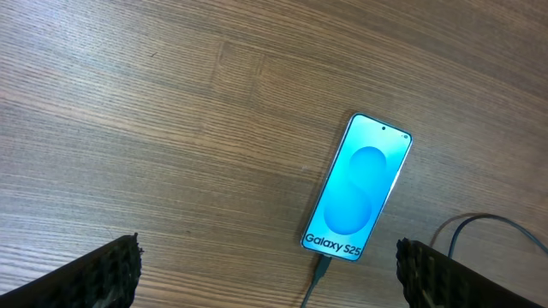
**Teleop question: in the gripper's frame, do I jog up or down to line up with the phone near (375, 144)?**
Down

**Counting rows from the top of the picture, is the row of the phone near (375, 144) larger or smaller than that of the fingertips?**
Smaller

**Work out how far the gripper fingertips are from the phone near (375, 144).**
Around 20.9 cm

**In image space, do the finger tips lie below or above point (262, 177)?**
Below

